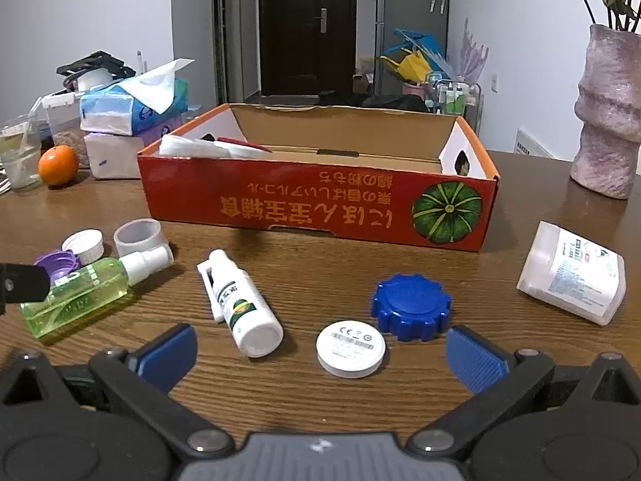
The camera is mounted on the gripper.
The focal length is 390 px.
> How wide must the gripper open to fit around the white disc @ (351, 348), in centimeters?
4.1 centimeters
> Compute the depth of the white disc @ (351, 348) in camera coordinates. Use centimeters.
22.0 centimeters
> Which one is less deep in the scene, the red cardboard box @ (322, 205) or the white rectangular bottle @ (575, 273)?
the white rectangular bottle
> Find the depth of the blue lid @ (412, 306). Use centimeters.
24.0 centimeters
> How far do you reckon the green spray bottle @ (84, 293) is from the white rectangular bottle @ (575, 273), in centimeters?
35.1 centimeters
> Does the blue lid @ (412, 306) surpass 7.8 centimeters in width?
no
